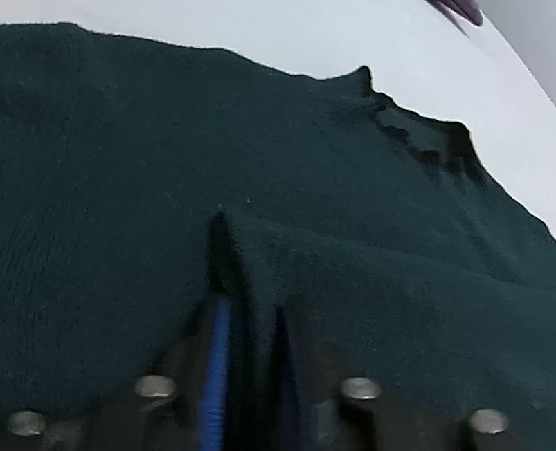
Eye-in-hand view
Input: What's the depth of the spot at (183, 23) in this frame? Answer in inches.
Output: about 7.6 in
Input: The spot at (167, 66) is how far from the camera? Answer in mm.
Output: about 158 mm
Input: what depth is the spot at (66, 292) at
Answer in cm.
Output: about 9.9 cm
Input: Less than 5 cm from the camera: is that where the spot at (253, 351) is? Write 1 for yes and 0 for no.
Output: 0
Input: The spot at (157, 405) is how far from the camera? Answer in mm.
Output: about 73 mm
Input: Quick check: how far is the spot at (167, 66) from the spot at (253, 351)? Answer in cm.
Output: about 11.5 cm
